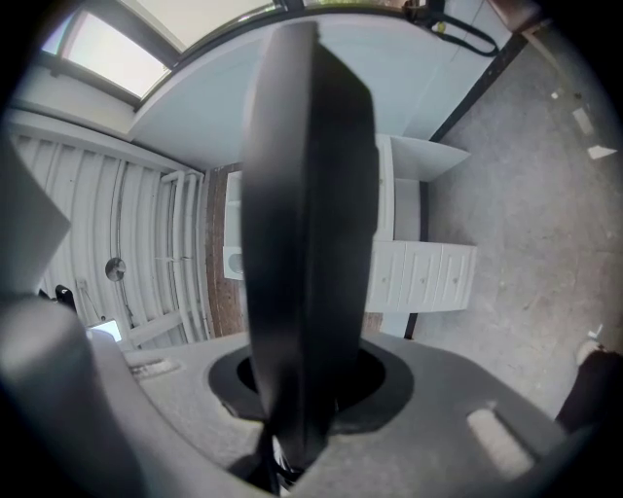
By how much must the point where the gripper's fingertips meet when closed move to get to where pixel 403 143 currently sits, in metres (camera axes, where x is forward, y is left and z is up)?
(0.565, -0.532, 0.680)

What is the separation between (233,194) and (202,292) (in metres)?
1.370

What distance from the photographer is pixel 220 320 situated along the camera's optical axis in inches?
69.46

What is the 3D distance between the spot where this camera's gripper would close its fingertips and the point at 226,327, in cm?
229.6

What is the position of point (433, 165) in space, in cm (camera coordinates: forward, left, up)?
(81.8, -88.3, 62.4)

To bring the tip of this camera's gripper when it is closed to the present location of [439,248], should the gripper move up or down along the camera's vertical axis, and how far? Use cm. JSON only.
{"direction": "up", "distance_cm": 6.3}

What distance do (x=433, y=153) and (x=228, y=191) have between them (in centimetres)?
168.8

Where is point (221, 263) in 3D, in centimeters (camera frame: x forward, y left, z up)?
(168.1, 116.9, -16.2)

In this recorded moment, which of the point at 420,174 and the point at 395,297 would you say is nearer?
the point at 395,297

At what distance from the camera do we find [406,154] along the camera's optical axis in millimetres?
770

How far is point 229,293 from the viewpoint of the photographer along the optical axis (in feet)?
5.550

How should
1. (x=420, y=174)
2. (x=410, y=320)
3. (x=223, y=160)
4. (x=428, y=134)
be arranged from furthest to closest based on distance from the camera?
(x=223, y=160)
(x=410, y=320)
(x=420, y=174)
(x=428, y=134)

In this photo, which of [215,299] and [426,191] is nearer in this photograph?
[426,191]

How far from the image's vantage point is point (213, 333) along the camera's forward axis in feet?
5.948

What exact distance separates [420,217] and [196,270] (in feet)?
8.479

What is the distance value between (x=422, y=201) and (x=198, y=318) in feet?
9.422

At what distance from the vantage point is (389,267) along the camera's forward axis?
701 mm

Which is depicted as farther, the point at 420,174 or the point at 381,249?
the point at 420,174

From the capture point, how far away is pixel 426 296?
0.677 m

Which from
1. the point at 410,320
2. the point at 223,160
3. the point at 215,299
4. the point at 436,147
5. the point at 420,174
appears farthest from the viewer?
the point at 215,299

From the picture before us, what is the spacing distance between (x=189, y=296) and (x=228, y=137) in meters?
1.849

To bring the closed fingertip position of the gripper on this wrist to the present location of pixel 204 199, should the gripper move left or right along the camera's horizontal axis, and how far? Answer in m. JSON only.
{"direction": "left", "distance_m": 1.442}

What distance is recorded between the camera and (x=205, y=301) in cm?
170.9

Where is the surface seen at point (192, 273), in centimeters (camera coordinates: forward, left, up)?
(148.7, 148.4, -28.7)

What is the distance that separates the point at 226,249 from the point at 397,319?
1805 mm

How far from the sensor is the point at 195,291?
5.049 feet

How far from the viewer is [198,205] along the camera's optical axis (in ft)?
5.051
